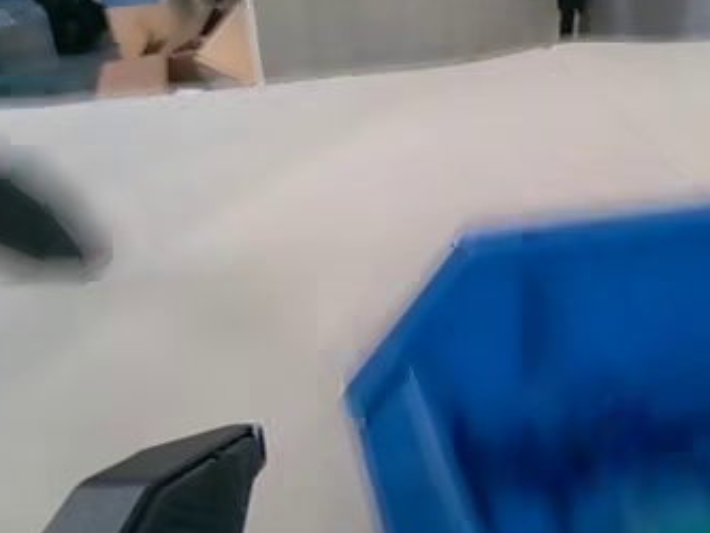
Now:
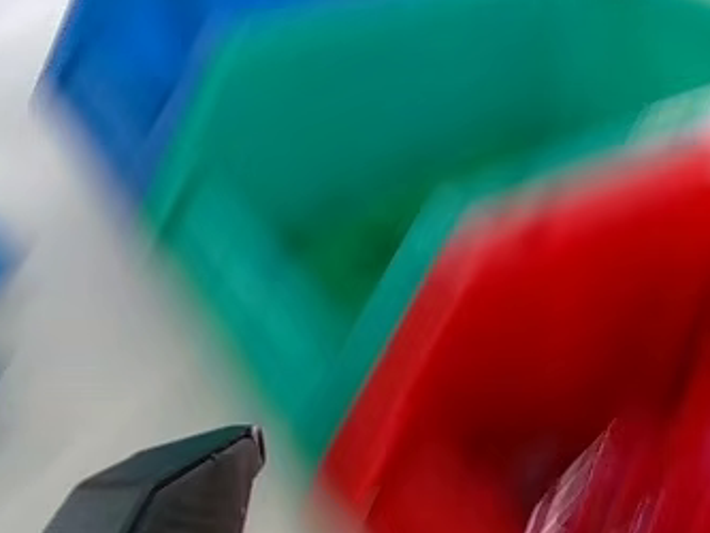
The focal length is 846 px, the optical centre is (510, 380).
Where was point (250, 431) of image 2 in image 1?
on the gripper
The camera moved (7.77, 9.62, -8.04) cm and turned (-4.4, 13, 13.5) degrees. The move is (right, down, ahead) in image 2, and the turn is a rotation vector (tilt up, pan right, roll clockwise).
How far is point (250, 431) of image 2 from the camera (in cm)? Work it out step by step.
Match in image 1: it moves with the camera, so can't triangulate
Estimated depth ≈ 9.7 cm
